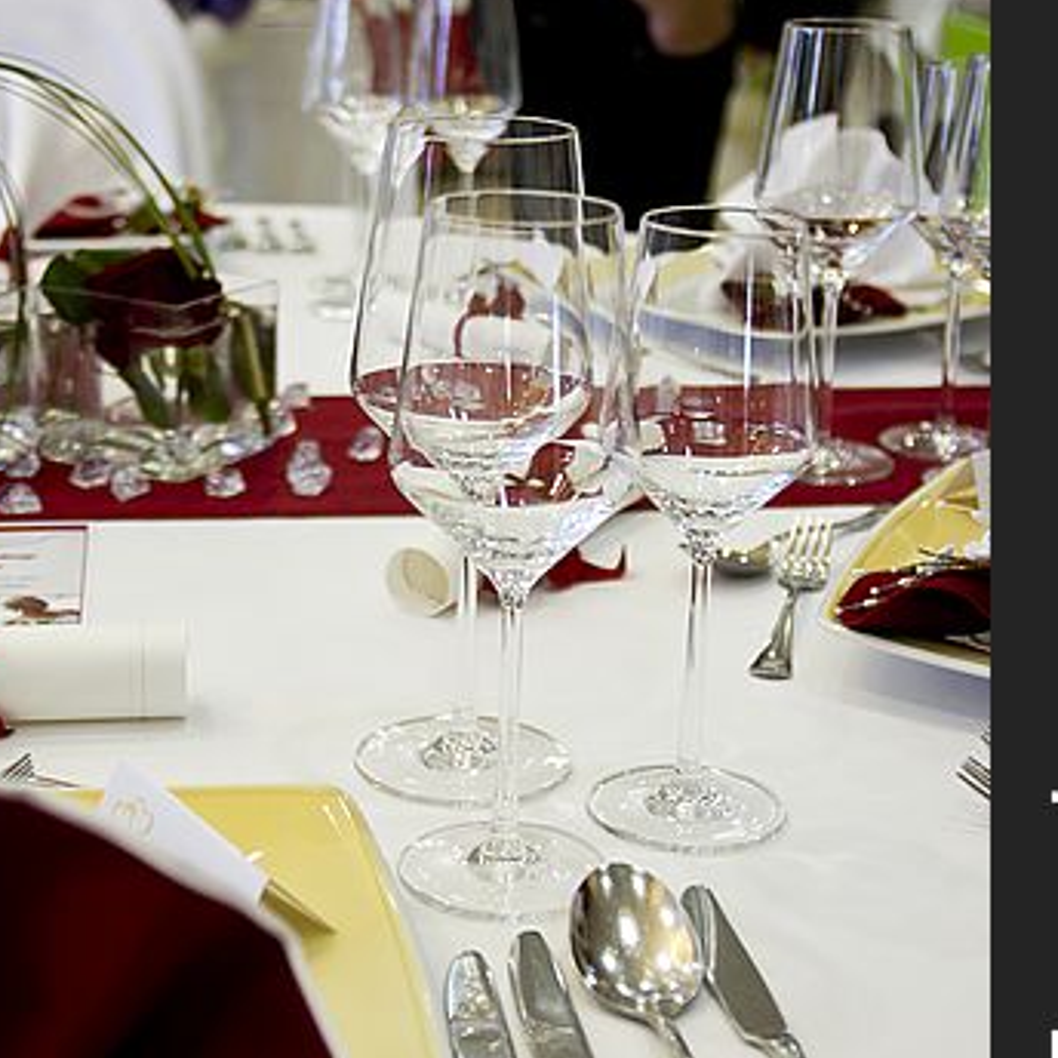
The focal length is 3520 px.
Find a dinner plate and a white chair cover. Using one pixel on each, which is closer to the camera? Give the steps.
Dinner plate: pixel (724, 327), depth ~ 206.6 cm
White chair cover: pixel (44, 32), depth ~ 445.5 cm
Compare the depths: 206.6 < 445.5
Closer: dinner plate
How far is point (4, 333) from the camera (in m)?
2.715
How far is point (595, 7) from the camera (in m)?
5.053
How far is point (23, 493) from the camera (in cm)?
262.7
